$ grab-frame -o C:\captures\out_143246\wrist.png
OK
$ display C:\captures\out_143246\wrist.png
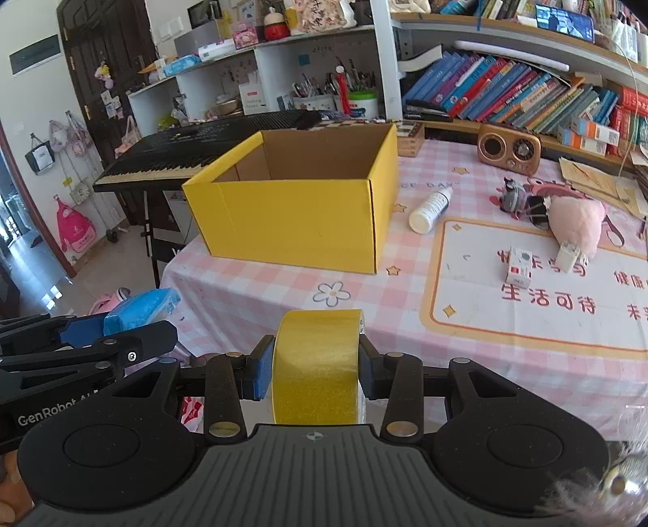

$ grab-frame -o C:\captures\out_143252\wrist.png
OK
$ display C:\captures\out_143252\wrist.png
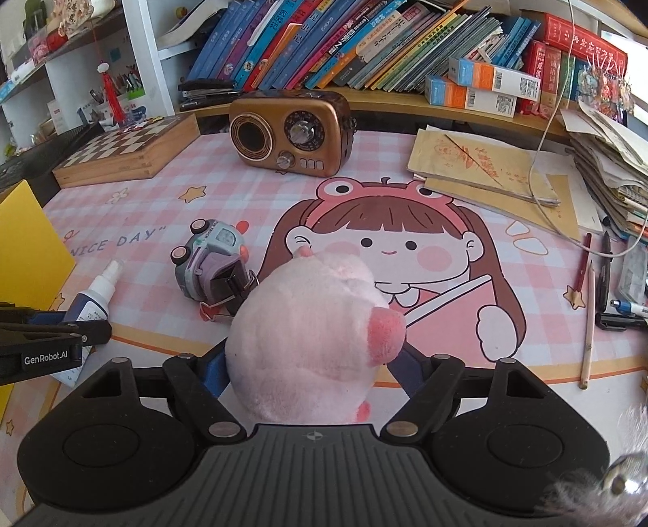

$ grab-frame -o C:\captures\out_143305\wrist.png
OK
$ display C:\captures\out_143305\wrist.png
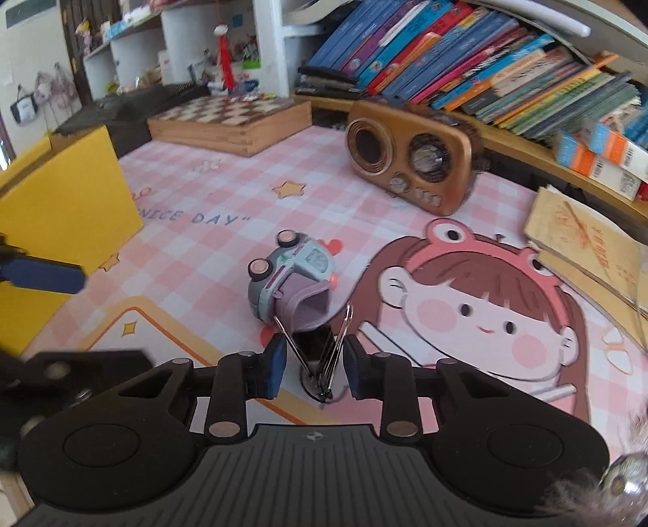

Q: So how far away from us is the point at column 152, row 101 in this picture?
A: Approx. 540 mm.
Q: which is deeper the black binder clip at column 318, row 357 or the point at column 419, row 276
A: The point at column 419, row 276.
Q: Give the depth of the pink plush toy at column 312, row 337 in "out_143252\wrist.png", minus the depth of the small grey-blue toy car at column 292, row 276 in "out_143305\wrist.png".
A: -73 mm.
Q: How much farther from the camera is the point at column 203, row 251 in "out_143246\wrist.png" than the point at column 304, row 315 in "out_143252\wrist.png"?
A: 332 mm.
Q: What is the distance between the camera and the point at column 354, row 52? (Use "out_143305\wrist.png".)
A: Approx. 405 mm.
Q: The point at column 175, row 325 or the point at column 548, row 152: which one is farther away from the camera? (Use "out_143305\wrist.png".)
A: The point at column 548, row 152.
